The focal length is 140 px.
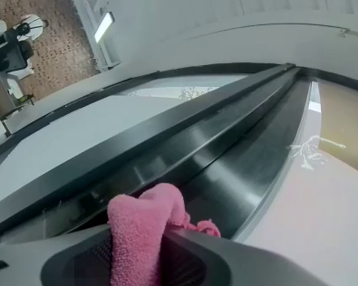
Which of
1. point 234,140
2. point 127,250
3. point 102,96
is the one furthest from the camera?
point 102,96

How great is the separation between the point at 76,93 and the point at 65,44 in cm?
219.7

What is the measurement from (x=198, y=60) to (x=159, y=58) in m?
0.725

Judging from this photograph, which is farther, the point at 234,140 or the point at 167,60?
the point at 167,60

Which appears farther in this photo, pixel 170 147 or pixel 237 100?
pixel 237 100

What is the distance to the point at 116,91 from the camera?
163.2 centimetres

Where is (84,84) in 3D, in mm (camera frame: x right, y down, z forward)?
(-1712, -1187, 2126)

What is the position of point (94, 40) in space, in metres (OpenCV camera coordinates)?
(-2.103, -2.960, 2.910)

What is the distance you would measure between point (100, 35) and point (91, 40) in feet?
3.349

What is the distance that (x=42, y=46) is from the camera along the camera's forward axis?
2.113 metres

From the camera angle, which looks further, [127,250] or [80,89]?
[80,89]

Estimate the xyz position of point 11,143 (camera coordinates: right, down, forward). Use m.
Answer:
(-1.988, -0.059, 0.877)

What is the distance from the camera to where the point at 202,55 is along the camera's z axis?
1392 millimetres

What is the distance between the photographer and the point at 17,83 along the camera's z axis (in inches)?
41.34

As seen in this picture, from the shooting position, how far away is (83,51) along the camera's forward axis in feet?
9.543

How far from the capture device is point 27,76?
2.066 metres

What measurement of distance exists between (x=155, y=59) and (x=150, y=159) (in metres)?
2.236

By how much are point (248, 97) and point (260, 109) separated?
0.132 ft

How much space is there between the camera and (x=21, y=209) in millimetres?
80

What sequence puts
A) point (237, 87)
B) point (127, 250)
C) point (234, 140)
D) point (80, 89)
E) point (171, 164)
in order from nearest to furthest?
1. point (127, 250)
2. point (171, 164)
3. point (234, 140)
4. point (237, 87)
5. point (80, 89)

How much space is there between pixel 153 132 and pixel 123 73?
3022 millimetres

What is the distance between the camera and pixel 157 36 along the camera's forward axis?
5.680 feet

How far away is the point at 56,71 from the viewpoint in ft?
8.497
